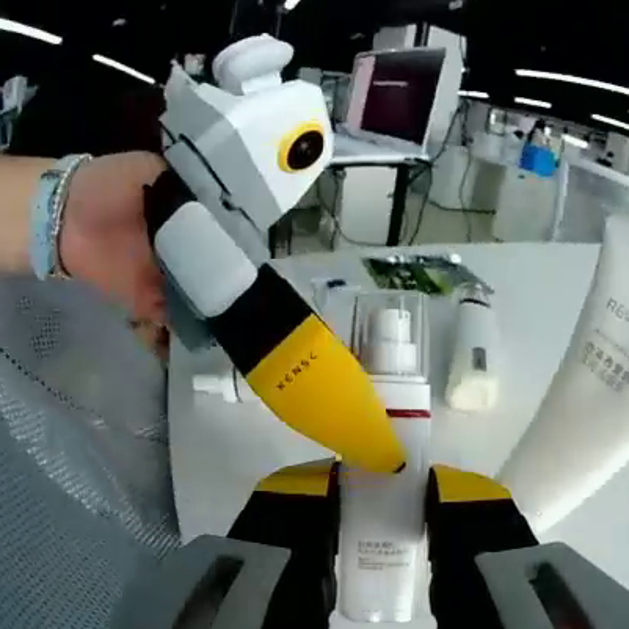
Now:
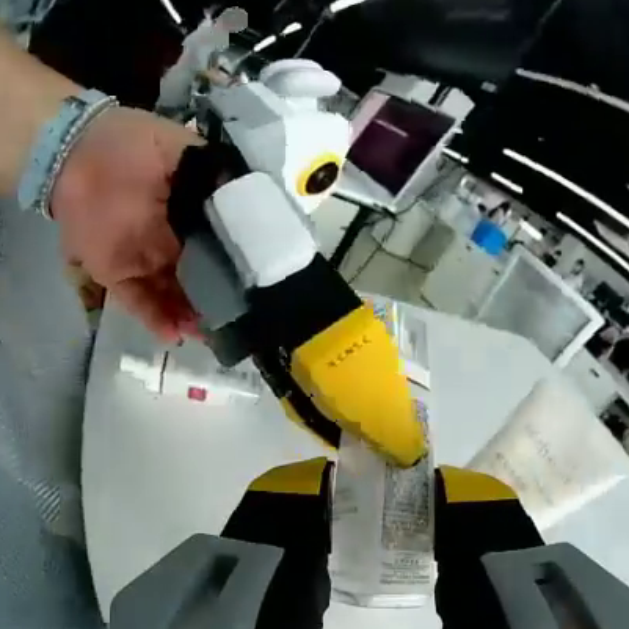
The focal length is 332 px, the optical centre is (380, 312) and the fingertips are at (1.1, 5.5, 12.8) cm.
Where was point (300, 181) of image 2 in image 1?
[280, 158]
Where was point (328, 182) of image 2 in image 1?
[315, 153]
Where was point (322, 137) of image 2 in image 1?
[290, 109]
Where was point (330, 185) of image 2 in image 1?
[319, 156]
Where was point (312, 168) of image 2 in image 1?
[290, 142]
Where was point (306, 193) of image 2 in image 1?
[292, 170]
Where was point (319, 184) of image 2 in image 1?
[305, 157]
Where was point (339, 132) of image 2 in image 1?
[310, 98]
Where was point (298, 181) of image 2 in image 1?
[279, 158]
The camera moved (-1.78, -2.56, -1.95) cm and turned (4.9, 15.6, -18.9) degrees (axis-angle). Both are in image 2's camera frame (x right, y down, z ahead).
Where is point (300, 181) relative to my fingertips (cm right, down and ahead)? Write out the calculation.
In image 1: (280, 158)
Lens distortion: too large to triangulate
Depth by eye ≈ 14.8 cm
Right of the camera ≈ -3.9 cm
Down from the camera ≈ -6.3 cm
Offset = (right, down, depth) - fingertips = (-3.9, -6.3, 14.8) - (1.1, 5.5, 12.8) = (-5.0, -11.8, 2.0) cm
If I closed now, would that point be between the fingertips? no
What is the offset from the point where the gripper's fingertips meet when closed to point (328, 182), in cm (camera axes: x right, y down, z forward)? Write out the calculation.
In image 1: (315, 153)
Lens distortion: too large to triangulate
Depth by eye ≈ 16.5 cm
Right of the camera ≈ -2.8 cm
Down from the camera ≈ -6.9 cm
Offset = (right, down, depth) - fingertips = (-2.8, -6.9, 16.5) - (1.1, 5.5, 12.8) = (-3.9, -12.4, 3.7) cm
If I closed now, would that point be between the fingertips? no
